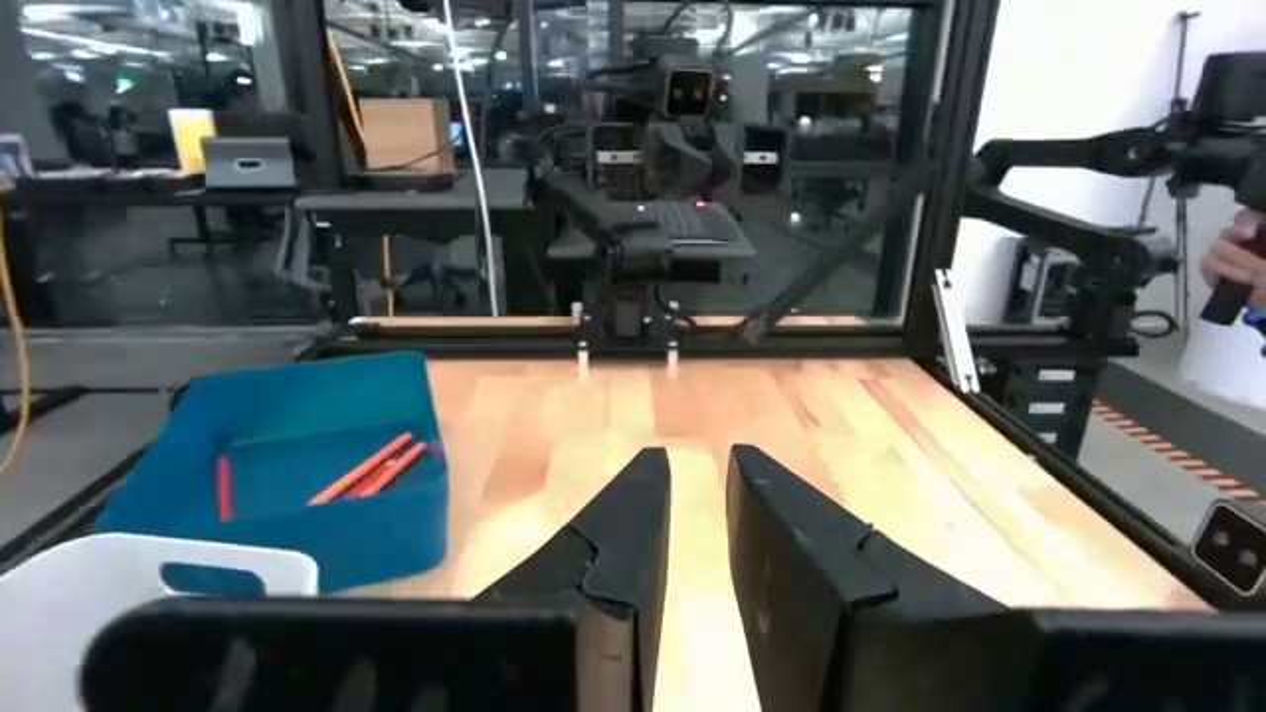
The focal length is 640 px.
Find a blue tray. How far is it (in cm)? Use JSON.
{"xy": [299, 523], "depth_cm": 36.5}
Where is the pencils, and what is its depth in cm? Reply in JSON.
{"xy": [370, 469], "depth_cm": 51.5}
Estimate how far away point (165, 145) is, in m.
1.937
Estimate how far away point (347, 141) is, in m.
1.135
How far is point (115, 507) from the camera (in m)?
0.357
